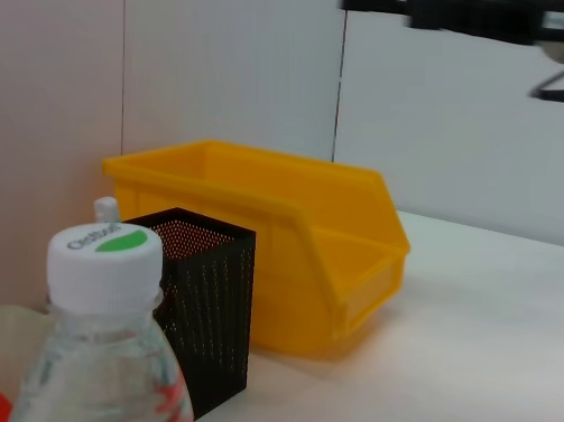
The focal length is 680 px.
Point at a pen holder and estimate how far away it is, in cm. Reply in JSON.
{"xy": [211, 303], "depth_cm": 40.6}
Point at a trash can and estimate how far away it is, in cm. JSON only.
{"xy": [295, 247], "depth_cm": 47.3}
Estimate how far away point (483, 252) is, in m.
0.777
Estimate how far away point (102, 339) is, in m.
0.196
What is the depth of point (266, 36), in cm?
76.4
